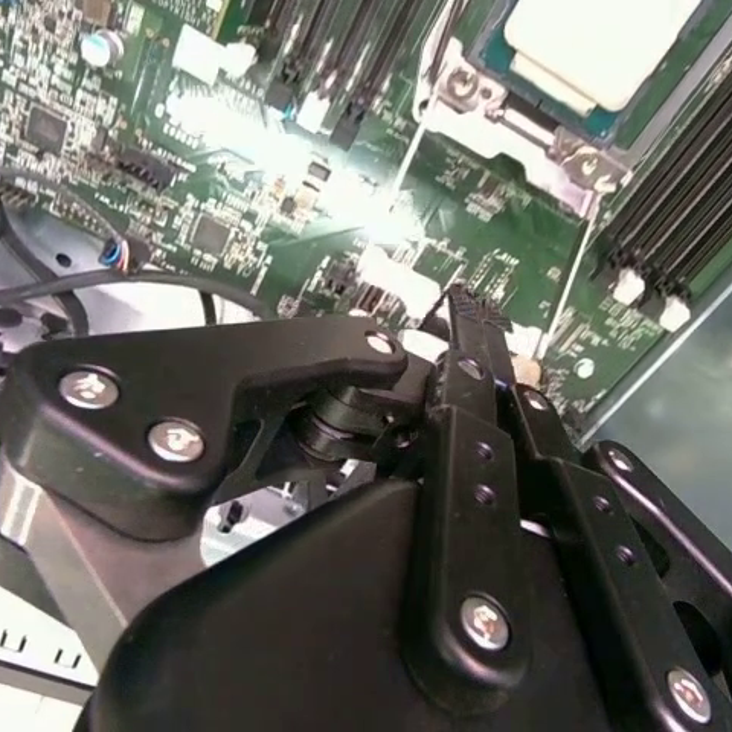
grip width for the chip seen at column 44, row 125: 1.2 cm
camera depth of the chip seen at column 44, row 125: 19.0 cm
